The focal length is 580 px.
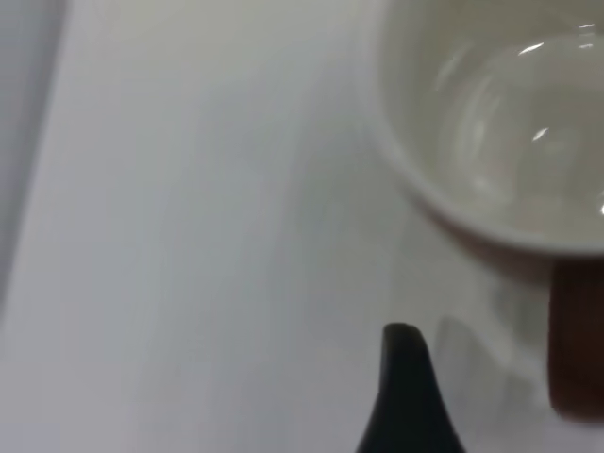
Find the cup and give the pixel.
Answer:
(501,142)

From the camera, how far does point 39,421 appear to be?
30.1cm

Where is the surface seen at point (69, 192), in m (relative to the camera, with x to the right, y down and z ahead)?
(-0.130, -0.022, 0.317)

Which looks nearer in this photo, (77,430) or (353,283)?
(353,283)

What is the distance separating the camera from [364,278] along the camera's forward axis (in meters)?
0.23

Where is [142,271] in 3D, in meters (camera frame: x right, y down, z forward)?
(-0.082, 0.019, 0.288)

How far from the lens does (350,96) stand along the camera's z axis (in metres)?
0.25

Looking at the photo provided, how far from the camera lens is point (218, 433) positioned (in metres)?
0.26

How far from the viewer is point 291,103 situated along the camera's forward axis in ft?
0.87

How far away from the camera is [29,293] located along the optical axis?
0.32 meters

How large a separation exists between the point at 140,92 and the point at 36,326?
13.7 centimetres

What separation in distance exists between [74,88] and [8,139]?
0.177ft

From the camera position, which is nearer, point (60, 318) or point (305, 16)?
point (305, 16)

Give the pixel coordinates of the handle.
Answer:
(576, 349)

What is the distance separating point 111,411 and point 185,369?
4.7 centimetres

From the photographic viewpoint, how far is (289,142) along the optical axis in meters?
0.26

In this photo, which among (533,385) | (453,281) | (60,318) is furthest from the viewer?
(60,318)

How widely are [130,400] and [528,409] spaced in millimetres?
180

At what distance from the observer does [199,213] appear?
0.28 meters
